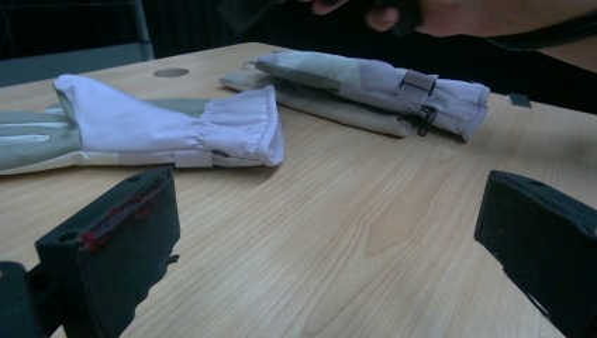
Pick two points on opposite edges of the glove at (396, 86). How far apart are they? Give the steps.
Real size: about 21.0 cm
Edges: (289, 51), (484, 116)
Size in the image = sqrt((484 - 289)^2 + (116 - 51)^2) = 206 px
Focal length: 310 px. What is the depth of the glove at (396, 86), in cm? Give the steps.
Depth = focal length * real size / size in the image = 310 * 21.0 / 206 = 31.6 cm
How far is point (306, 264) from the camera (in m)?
0.164
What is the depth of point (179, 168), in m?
0.237
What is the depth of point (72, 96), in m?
0.231
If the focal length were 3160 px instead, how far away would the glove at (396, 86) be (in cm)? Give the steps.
Depth = focal length * real size / size in the image = 3160 * 21.0 / 206 = 322.1 cm
